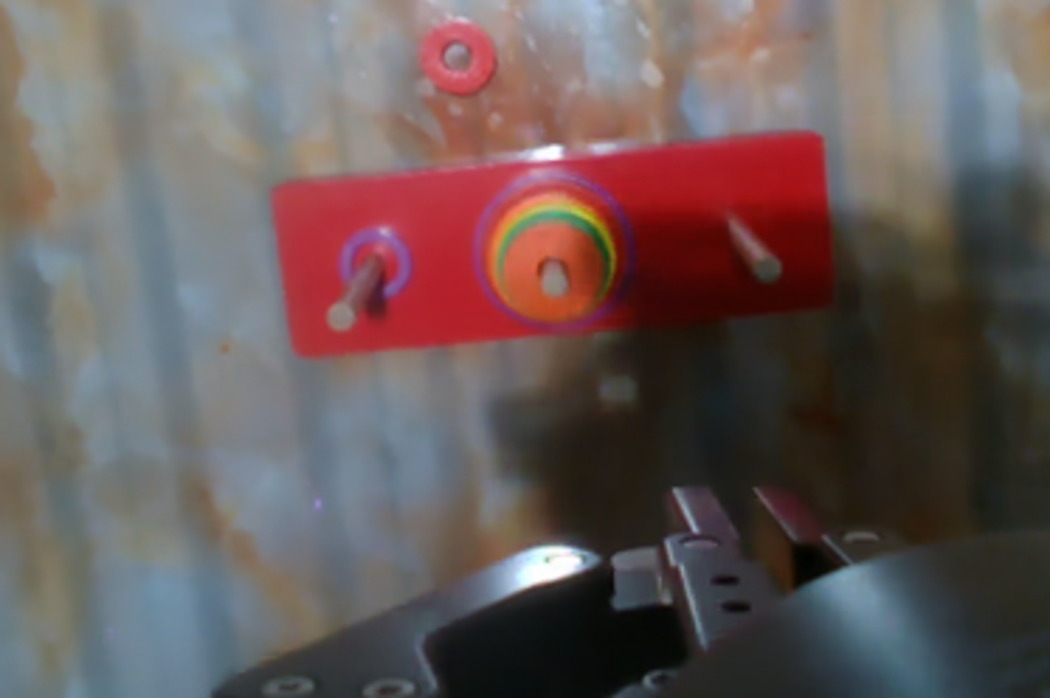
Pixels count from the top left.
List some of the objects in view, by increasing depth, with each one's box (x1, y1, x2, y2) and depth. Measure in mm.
orange ring: [498, 220, 611, 324], 368 mm
red ring: [419, 20, 498, 96], 411 mm
red peg board: [273, 132, 833, 357], 413 mm

